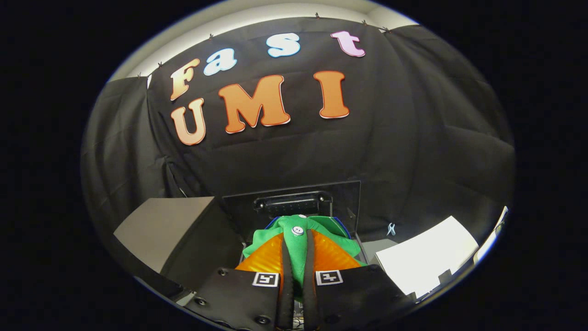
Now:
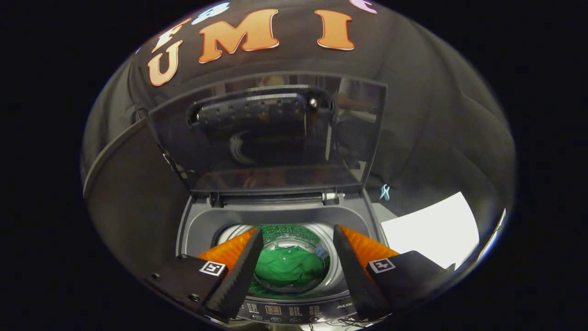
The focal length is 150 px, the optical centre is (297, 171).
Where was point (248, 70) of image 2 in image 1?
[268, 144]
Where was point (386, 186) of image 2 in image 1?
[391, 224]
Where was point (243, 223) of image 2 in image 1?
hidden
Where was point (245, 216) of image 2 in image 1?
hidden
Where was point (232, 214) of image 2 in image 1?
hidden
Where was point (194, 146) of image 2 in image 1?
[255, 218]
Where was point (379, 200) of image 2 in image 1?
[387, 236]
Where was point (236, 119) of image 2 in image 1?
[283, 207]
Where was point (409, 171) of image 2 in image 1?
[408, 208]
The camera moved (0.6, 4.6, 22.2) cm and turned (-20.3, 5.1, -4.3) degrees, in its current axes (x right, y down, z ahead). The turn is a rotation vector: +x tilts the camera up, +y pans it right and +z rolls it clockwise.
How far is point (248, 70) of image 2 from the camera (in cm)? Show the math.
Same point in image 1: (268, 144)
Lens distortion: too large to triangulate
Depth by eye: about 49.4 cm
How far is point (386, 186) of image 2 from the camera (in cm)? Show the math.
Same point in image 1: (391, 224)
Lens distortion: too large to triangulate
Depth by eye: about 99.0 cm
